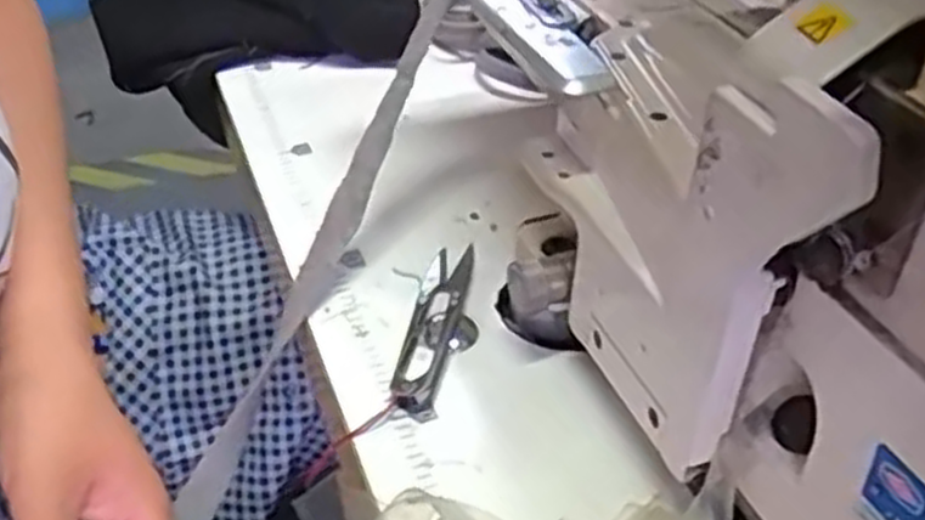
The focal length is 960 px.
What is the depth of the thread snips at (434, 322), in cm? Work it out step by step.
Edges: (470, 244), (415, 420)
True size ~ 8.2 cm
Apparent size = sqrt((470 - 415)**2 + (420 - 244)**2) = 184 px
Distance = focal length * true size / apparent size = 960 * 8.2 / 184 = 42.8 cm
